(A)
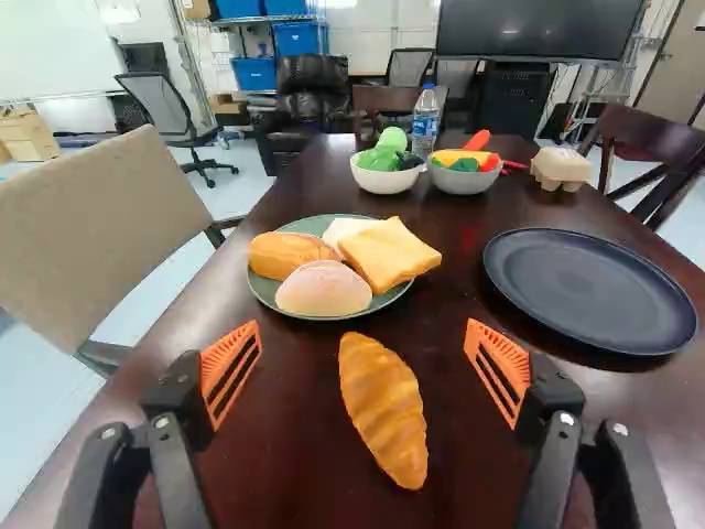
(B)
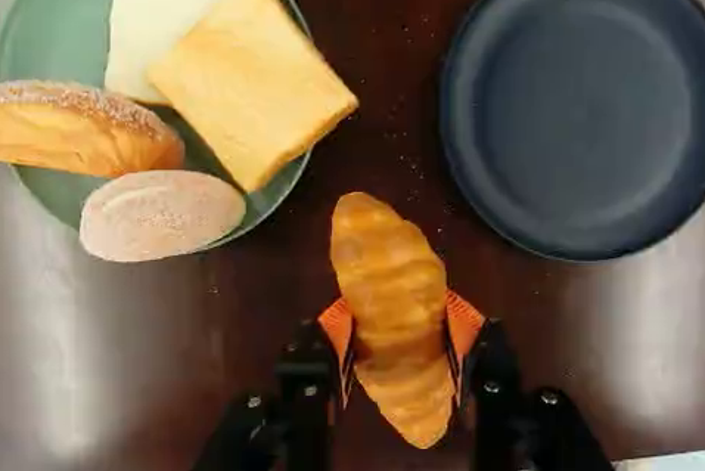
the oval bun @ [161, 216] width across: 0.062 metres
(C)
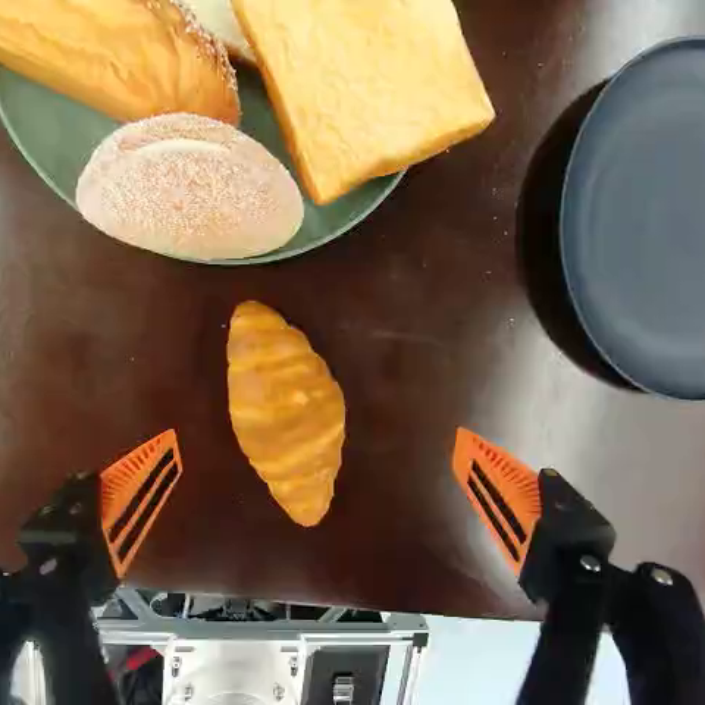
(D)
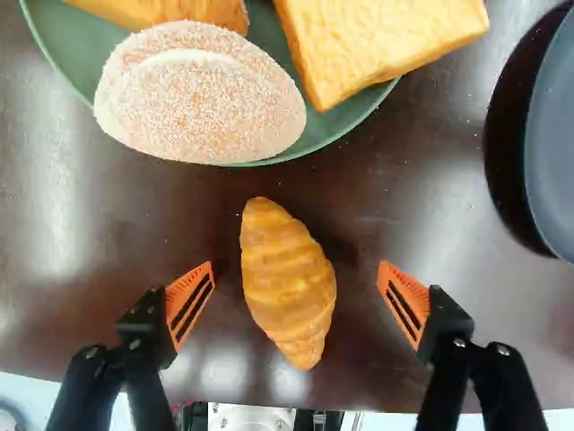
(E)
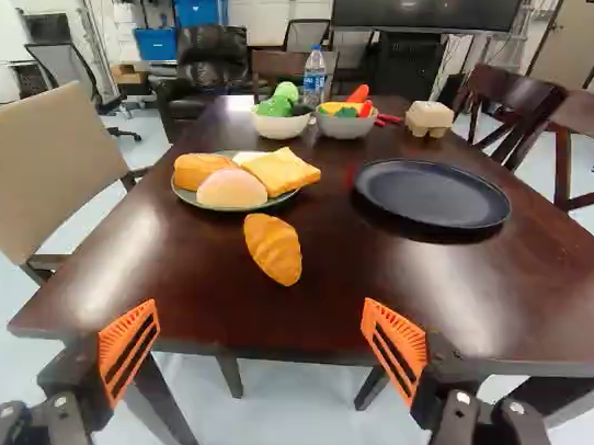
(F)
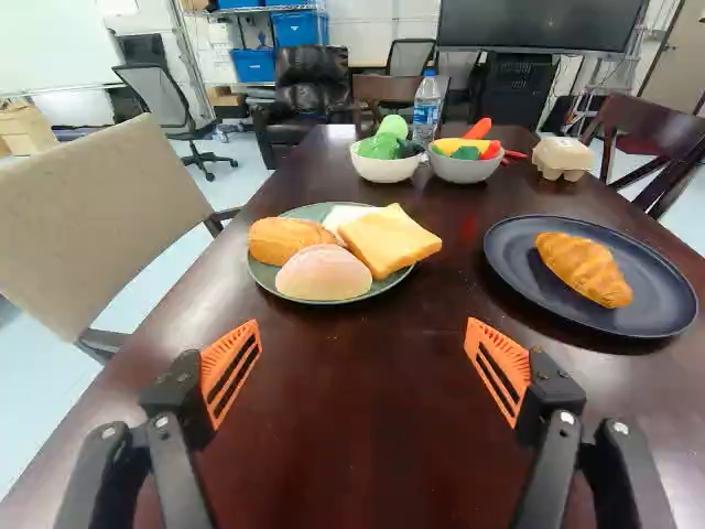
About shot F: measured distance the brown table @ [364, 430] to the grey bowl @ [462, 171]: 0.535 metres
